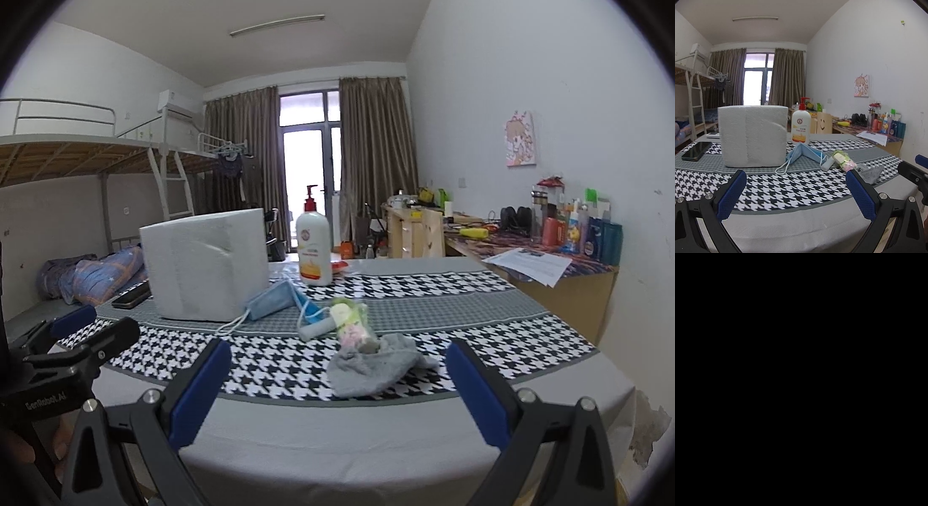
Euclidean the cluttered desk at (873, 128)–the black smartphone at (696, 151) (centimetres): 134.7
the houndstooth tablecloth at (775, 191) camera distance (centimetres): 21.6
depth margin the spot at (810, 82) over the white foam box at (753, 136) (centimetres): 303.6
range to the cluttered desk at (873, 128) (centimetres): 106.9
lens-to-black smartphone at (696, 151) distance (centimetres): 30.1
